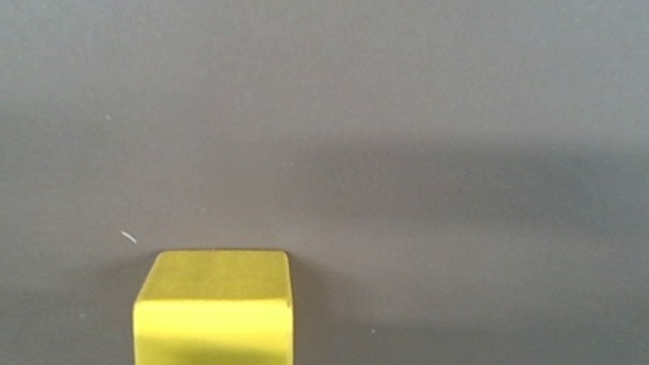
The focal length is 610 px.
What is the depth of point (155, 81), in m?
0.223
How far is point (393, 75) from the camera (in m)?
0.220
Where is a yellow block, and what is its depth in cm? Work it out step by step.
Location: (212, 310)
Edges: (135, 345), (292, 345)
Size in pixels = 292 - 135 = 157 px
True size ≈ 4.9 cm
Depth = focal length · true size / size in pixels = 610 · 4.9 / 157 = 19.0 cm
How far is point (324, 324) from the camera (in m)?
0.243
